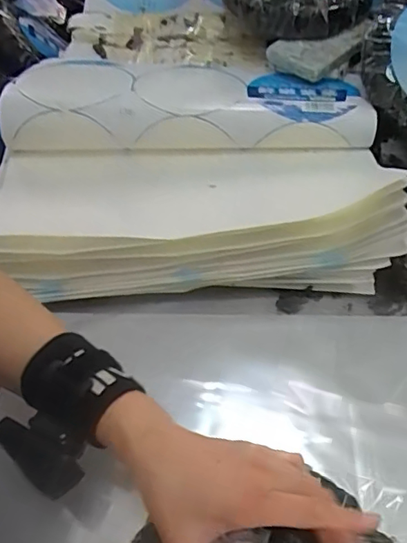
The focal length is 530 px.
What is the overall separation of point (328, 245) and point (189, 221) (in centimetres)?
17.0

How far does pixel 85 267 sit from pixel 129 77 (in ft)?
0.923

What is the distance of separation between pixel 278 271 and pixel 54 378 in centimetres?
24.5

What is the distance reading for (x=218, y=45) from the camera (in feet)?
2.459

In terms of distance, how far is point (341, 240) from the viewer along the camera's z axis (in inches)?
19.92

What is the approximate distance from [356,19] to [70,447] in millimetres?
615

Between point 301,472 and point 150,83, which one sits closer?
point 301,472

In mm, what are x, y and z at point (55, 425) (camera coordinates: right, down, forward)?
(-106, 111, 381)

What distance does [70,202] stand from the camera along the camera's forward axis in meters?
0.636

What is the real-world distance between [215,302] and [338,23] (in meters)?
0.408

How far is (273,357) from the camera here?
49.8 cm

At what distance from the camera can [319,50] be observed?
68.3cm

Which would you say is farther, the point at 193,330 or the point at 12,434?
the point at 193,330

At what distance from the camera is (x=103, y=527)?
44.9 cm

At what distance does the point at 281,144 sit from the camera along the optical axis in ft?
2.072

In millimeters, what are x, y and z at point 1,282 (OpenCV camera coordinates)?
(-153, 10, 415)

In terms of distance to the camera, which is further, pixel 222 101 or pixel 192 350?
pixel 222 101

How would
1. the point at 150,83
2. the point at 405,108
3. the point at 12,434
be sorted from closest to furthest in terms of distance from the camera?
the point at 12,434
the point at 405,108
the point at 150,83

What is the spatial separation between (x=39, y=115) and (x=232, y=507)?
48.1 cm

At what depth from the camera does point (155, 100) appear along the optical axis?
0.634 m

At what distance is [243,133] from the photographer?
62.9 cm

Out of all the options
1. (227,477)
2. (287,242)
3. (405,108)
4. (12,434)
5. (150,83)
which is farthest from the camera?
(150,83)

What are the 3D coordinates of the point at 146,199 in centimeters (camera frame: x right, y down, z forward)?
(-6.3, -8.0, 62.1)
